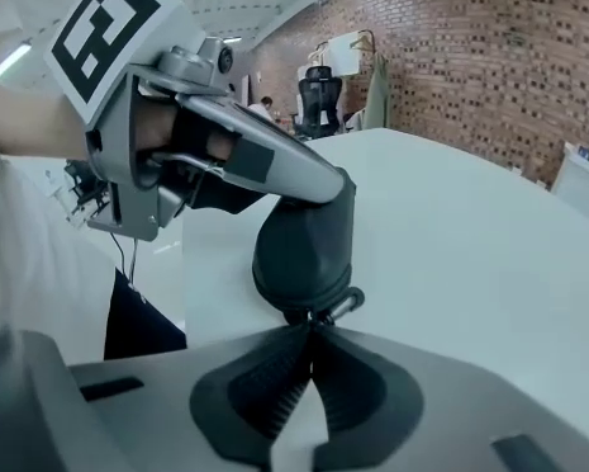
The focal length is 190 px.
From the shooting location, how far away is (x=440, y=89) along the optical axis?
1.27 metres

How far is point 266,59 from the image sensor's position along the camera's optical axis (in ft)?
12.66

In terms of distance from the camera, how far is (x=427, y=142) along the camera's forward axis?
40.0cm

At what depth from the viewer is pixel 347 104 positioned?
2.42 m

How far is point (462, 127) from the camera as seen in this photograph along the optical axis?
1266 millimetres

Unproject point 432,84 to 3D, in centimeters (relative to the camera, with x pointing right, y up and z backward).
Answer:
(134.0, 150.8, -131.0)

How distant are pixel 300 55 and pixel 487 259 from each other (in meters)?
4.29

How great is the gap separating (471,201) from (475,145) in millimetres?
1902

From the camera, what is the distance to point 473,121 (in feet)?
3.77

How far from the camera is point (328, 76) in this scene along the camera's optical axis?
1663 mm

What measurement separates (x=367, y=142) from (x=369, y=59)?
6.677 ft

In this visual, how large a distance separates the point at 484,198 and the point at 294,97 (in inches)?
175.74

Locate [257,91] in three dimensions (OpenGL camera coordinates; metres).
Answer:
(-1.215, 4.469, -5.120)

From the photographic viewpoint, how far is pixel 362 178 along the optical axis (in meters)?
0.31

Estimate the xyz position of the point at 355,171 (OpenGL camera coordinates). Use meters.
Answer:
(0.110, 0.117, -0.328)

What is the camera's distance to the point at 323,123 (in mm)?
2012
